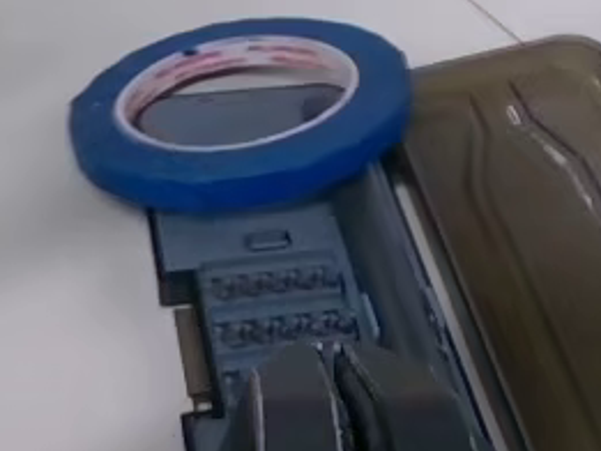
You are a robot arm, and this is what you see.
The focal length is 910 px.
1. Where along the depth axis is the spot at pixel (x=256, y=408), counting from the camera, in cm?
The depth is 7.4 cm.
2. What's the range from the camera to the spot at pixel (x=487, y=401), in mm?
253 mm from the camera.
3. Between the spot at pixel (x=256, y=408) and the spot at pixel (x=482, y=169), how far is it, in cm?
Straight line: 25.4 cm.
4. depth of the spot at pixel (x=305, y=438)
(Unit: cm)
I'd estimate 7.1 cm.
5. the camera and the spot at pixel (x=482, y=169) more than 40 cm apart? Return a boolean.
False
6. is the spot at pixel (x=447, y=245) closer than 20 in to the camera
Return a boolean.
True
